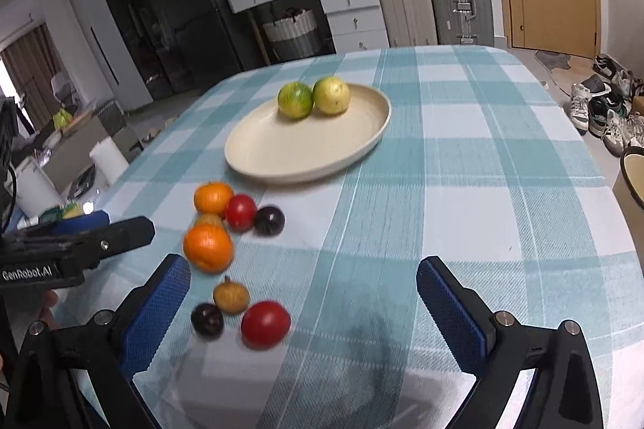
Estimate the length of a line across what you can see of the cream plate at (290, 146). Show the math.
Actual span ≈ 17.5 cm
Opposite edges: (224, 153), (389, 120)
Span in the image = sqrt((389 - 224)^2 + (153 - 120)^2) = 168 px
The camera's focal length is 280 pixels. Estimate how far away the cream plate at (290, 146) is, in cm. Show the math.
Depth = focal length * actual span / span in the image = 280 * 17.5 / 168 = 29.2 cm
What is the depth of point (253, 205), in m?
0.224
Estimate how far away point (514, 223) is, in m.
0.148
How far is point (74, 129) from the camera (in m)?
0.849
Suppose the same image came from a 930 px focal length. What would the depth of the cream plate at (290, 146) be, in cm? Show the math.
Depth = focal length * actual span / span in the image = 930 * 17.5 / 168 = 96.9 cm
